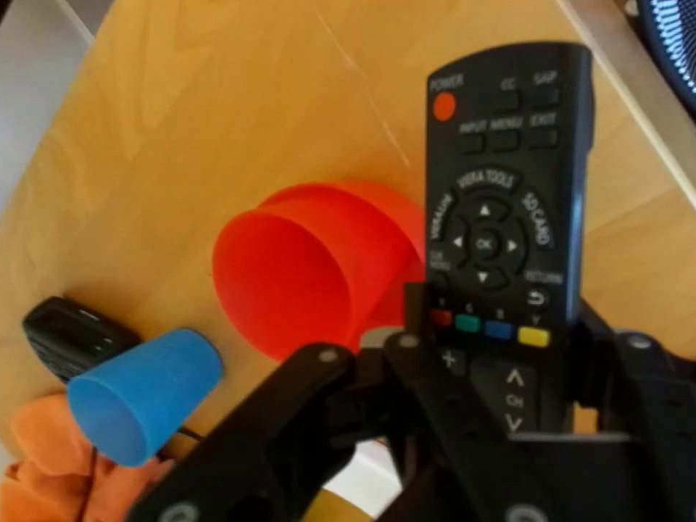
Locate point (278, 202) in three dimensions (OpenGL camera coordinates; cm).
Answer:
(-3.2, 2.7, -25.2)

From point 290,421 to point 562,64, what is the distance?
98 mm

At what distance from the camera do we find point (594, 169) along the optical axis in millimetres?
233

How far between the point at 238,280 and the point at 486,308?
0.150 metres

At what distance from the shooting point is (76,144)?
0.401 metres

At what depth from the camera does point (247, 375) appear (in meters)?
0.425

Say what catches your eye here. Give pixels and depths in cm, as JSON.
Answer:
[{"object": "black remote", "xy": [502, 203], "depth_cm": 13.2}]

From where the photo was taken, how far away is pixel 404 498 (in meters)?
0.083

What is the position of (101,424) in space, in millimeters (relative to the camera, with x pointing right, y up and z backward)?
(-174, -117, -393)

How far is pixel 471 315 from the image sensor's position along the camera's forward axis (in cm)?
14.3

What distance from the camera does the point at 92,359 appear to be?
443 millimetres

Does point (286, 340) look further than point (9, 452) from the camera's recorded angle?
No

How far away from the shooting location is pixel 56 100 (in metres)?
1.063

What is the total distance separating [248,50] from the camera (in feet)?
0.973

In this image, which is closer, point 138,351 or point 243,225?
point 243,225

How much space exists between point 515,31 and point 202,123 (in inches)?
7.61

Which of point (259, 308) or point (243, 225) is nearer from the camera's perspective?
point (243, 225)

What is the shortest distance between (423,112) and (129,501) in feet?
1.434
